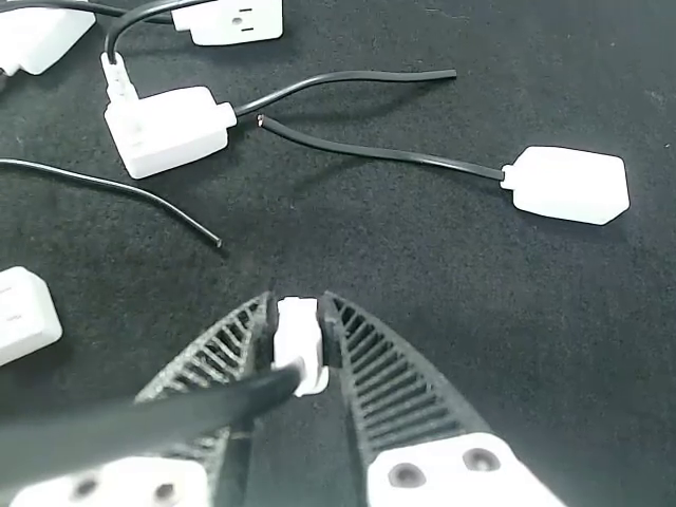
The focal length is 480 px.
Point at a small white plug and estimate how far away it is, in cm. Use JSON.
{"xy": [564, 184], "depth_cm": 21.9}
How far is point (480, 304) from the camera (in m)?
0.214
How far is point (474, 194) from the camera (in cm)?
23.7
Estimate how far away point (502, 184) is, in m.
0.234
